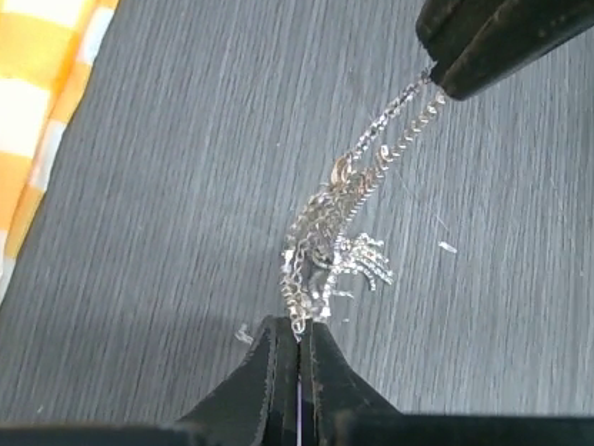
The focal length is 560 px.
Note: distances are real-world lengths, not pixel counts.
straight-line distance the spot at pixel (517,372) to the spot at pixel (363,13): 6.6 inches.
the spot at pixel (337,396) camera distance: 3.6 inches.
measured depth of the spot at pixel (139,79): 8.7 inches.
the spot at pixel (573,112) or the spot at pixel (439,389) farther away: The spot at pixel (573,112).
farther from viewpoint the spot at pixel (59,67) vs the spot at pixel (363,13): The spot at pixel (363,13).
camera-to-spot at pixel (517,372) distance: 8.8 inches.
